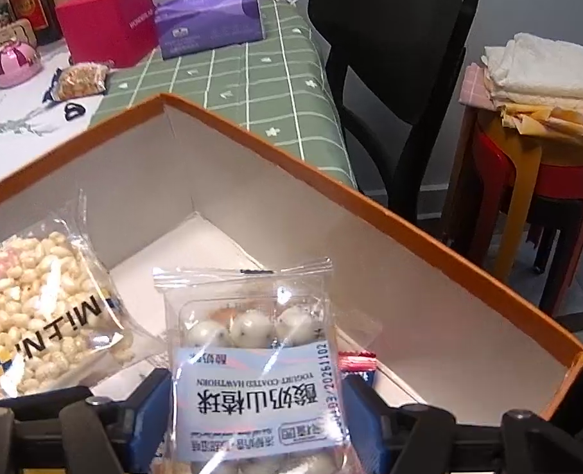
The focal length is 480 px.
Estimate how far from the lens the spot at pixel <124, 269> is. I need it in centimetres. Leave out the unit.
35.0

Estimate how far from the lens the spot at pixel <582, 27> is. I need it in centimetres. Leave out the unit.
93.7

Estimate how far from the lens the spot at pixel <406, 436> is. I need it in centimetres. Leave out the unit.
9.3

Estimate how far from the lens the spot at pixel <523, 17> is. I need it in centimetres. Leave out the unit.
92.7

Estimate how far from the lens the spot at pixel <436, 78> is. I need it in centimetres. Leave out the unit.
45.5

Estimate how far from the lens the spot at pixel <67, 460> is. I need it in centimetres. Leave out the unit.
6.8

